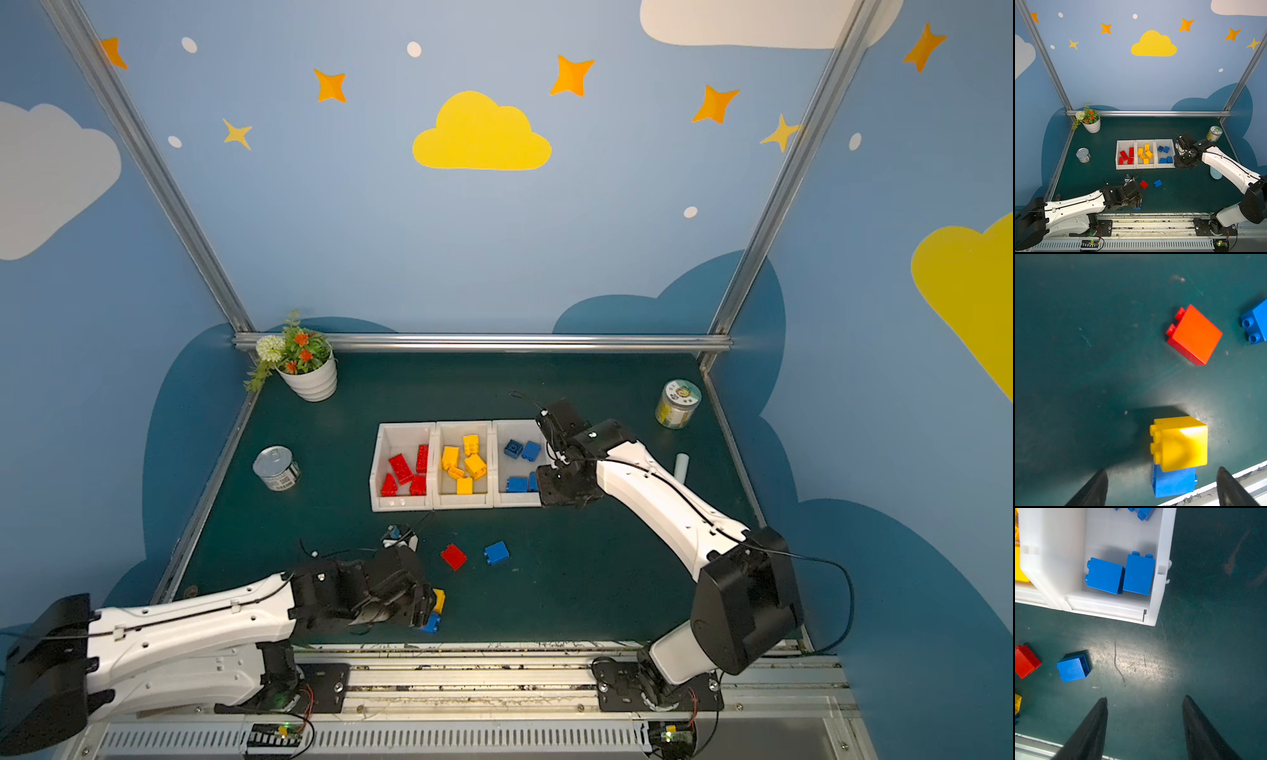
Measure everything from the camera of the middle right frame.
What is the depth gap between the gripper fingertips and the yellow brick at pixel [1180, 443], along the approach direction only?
1.8 centimeters.
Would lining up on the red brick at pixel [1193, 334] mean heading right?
Yep.
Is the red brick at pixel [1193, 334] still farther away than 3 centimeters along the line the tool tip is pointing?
Yep.
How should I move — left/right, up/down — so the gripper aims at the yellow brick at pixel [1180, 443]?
Right 1.6 centimeters, up 0.4 centimeters.
